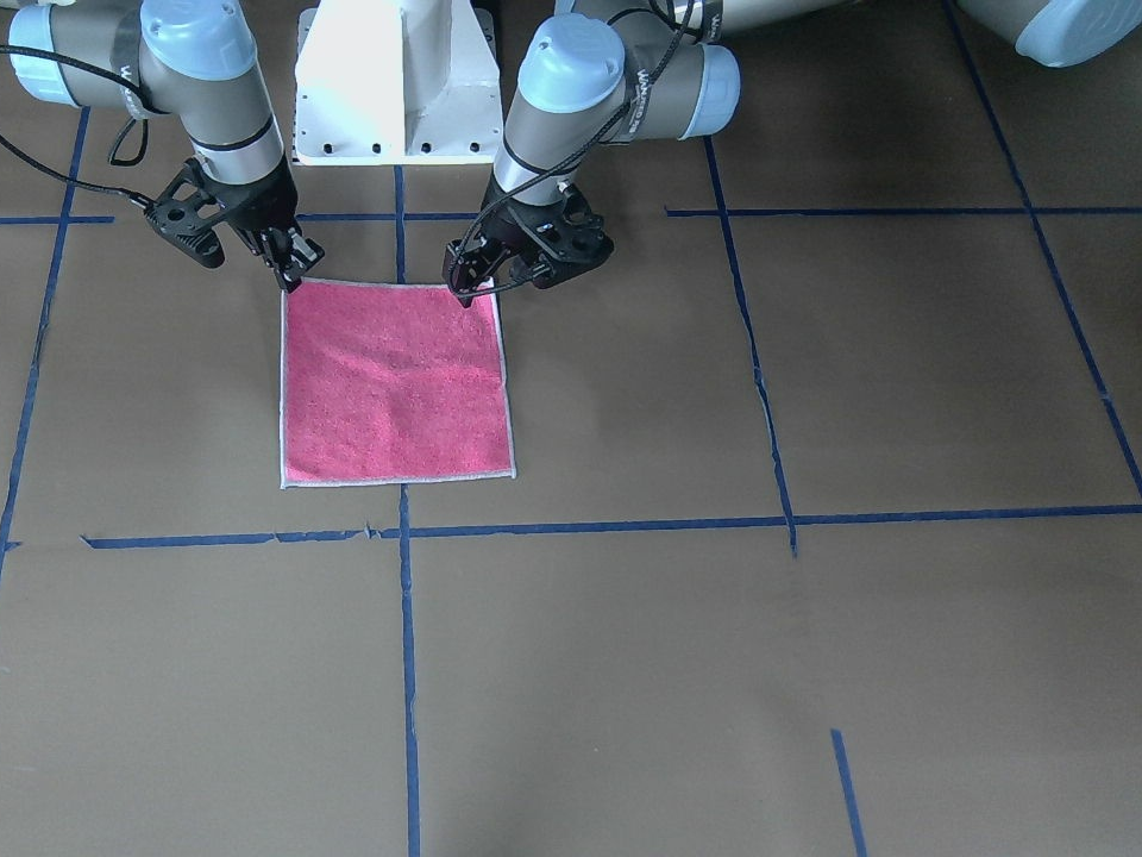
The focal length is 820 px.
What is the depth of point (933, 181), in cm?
106.3
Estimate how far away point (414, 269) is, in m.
0.962
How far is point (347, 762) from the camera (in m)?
0.749
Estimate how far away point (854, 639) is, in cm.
81.0
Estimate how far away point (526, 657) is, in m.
0.791
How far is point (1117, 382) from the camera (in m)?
0.952
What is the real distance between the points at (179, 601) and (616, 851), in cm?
46.7
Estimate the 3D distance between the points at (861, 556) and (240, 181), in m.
0.711
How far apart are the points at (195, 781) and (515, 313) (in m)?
0.583
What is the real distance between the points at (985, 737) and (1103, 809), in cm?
11.4
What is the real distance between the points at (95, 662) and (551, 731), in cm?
43.2
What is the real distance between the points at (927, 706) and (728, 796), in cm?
21.7
